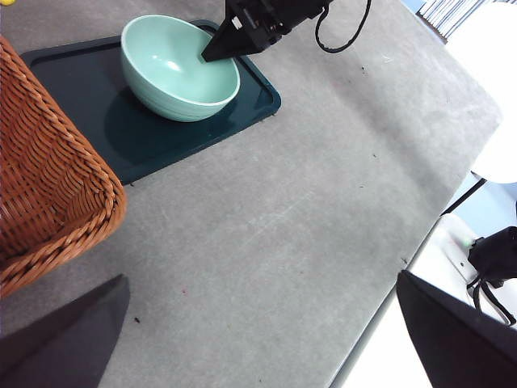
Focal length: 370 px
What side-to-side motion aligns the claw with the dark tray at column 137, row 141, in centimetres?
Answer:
Probably 12.7 centimetres to the left.
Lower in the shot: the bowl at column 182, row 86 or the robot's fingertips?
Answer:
The robot's fingertips are lower in the shot.
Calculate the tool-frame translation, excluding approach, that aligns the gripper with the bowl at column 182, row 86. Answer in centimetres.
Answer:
You'd move 9.6 centimetres to the left and 3.9 centimetres up.
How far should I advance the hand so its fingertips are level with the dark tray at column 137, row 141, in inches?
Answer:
Still 10.0 inches.
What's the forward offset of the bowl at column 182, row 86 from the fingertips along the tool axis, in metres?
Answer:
0.334 metres in the pointing direction.
